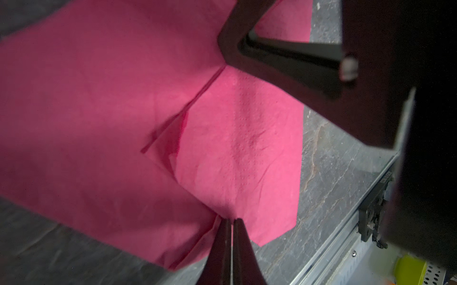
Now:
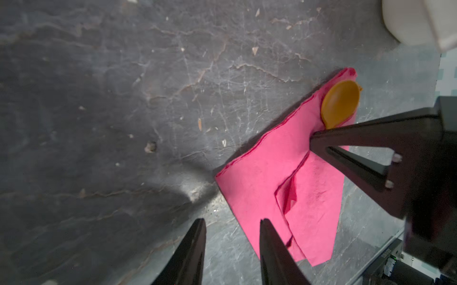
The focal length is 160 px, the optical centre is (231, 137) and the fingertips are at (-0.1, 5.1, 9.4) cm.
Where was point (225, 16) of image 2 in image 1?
out of view
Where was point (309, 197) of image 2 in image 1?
[237, 147]
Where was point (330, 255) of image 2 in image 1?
[293, 221]
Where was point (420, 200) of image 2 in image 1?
[430, 86]
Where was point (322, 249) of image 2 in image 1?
[274, 219]
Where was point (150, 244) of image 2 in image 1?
out of view
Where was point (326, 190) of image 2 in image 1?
[266, 129]
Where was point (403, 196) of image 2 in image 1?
[384, 84]
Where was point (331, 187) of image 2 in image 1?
[274, 123]
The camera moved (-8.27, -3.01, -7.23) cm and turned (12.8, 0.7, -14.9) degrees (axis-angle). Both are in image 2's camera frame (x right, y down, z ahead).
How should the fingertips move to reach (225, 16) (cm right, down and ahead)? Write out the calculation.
Match in image 1: out of view, so can't triangulate
Depth by eye ≈ 10.3 cm
Right of the camera ≈ -0.4 cm
Down from the camera ≈ -7.3 cm
Offset = (right, down, depth) − fingertips = (-0.4, -7.3, 10.3) − (-0.1, 5.1, 9.4) = (-0.3, -12.4, 0.9) cm
Would the fingertips close on that exact spot? no
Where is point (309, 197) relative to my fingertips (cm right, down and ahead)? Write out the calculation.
Match in image 1: (237, 147)
Lens distortion: small
Corrected for the turn = (237, 147) rotated by (-12.8, -0.7, 14.9) degrees = (228, 185)
Shift in x = 228 − 309 = -81 px
Pixels from centre = 228 − 231 = -3 px
Depth = (focal length × move right − pixels from centre × move ahead) ÷ shift = (160 × (-8.27) − (-3) × (-7.23)) ÷ (-81) = (-1323.2 − 21.69) ÷ (-81) = -1344.89 ÷ (-81) = 16.6 cm
Right of the camera ≈ 8.0 cm
Down from the camera ≈ 5.8 cm
Offset = (right, down, depth) − fingertips = (8.0, 5.8, 16.6) − (-0.1, 5.1, 9.4) = (8.1, 0.7, 7.2) cm
Would the fingertips close on that exact spot? no
